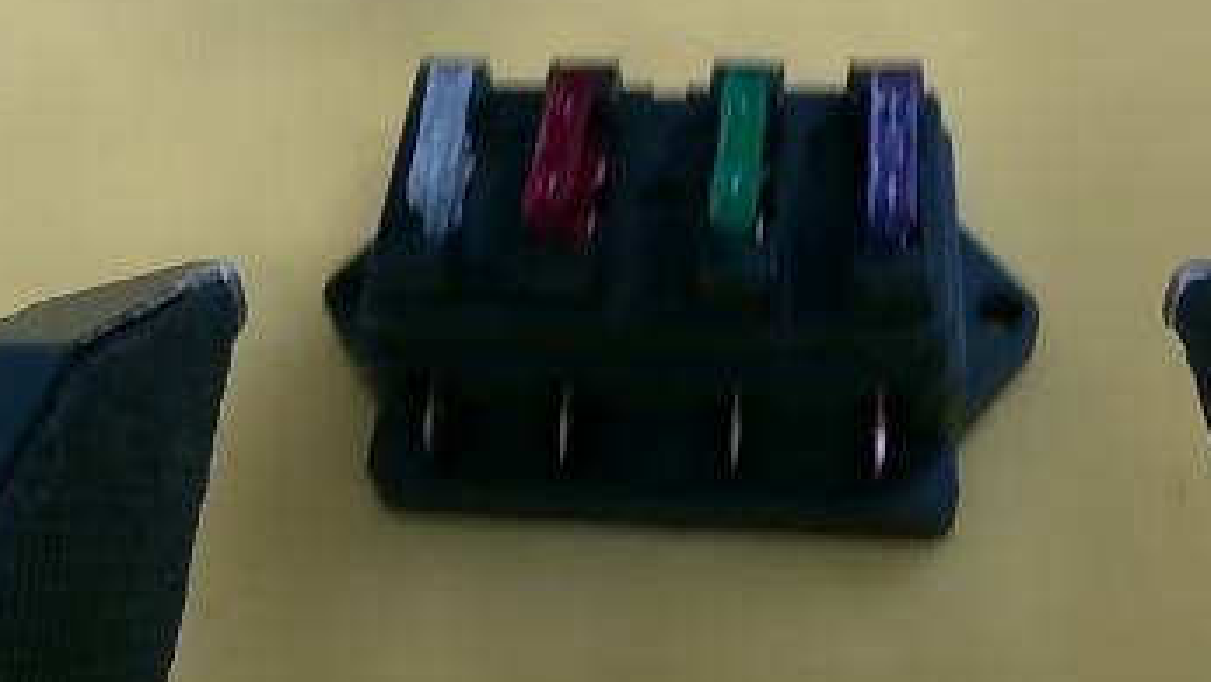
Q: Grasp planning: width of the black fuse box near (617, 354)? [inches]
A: ~1.8 inches
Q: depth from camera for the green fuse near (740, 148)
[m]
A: ~0.137 meters
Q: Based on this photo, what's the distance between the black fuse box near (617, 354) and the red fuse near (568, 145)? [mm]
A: ~22 millimeters
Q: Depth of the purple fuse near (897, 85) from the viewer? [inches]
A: ~5.5 inches
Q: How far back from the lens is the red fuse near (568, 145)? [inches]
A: ~5.5 inches
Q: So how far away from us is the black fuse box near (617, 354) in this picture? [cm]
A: ~13.9 centimeters
